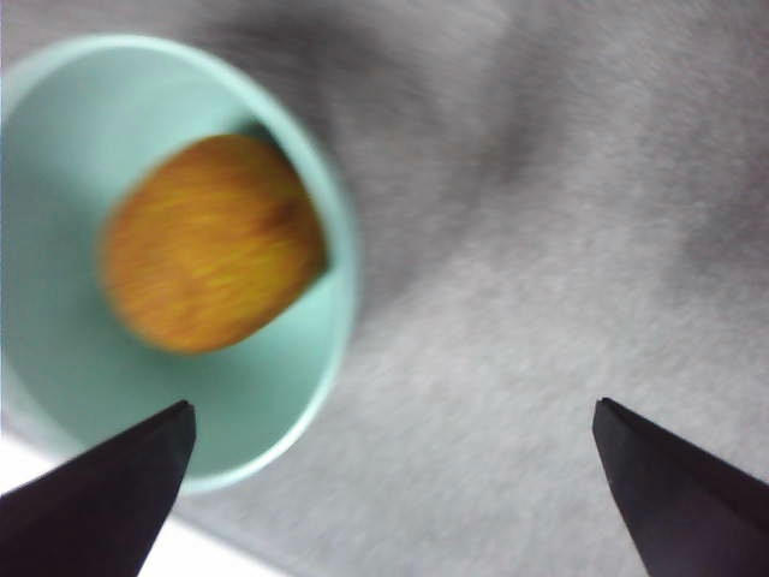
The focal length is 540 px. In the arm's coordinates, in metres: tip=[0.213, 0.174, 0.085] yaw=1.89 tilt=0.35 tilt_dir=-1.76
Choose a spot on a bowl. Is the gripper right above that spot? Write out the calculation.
Bowl: at (100, 107)
Going straight down, the gripper lands at: (451, 340)
Offset right in the picture ≈ -0.097 m
Offset up in the picture ≈ 0.071 m
Picture right, in the arm's axes = (cos(yaw), sin(yaw)) = (cos(1.89), sin(1.89)) = (-0.314, 0.949)
Picture up, in the arm's axes = (-sin(yaw), cos(yaw)) = (-0.949, -0.314)
Move = offset right * picture right + offset up * picture up = -0.097 * (-0.314, 0.949) + 0.071 * (-0.949, -0.314) = (-0.037, -0.114) m
Target = tip + move = (0.213, 0.174) + (-0.037, -0.114) = (0.176, 0.060) m
Length of the move = sqrt((-0.037)^2 + (-0.114)^2) = 0.120 m
Lined up (within 0.02 m)? 0.120 >= 0.02, so no
